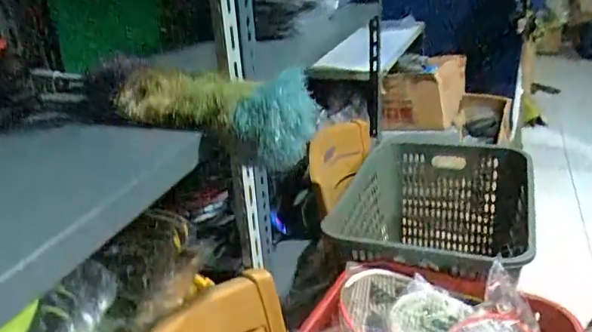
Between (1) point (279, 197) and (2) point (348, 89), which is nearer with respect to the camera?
(1) point (279, 197)

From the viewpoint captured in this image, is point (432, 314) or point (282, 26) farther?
point (282, 26)

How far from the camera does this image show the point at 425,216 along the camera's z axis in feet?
5.230

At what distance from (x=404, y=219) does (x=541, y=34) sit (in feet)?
5.049

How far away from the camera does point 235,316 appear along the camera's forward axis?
804 mm

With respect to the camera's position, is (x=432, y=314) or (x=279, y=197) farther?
(x=279, y=197)

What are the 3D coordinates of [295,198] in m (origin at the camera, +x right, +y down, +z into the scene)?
(-0.001, 0.092, 1.388)

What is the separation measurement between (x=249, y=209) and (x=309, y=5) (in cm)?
54.6

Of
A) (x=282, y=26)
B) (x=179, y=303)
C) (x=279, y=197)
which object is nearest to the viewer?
(x=179, y=303)

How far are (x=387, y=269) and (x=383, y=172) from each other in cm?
53.8

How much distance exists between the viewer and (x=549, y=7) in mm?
2539

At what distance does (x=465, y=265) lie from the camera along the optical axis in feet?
3.215

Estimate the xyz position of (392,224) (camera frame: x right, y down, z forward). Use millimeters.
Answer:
(304, 185, 1560)

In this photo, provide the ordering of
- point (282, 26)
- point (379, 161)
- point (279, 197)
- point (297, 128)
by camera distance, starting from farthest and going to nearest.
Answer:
point (379, 161) → point (279, 197) → point (282, 26) → point (297, 128)

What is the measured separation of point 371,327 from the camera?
0.826 meters

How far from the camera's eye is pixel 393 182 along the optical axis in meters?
1.543

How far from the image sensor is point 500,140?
269.6 centimetres

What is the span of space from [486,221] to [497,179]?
13.6cm

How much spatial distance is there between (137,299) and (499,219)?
46.66 inches

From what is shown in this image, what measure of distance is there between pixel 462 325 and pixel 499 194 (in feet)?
2.912

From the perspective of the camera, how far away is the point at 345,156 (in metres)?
1.487

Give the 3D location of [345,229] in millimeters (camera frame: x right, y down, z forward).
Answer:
(134, 172, 1334)

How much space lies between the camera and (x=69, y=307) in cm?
63.5
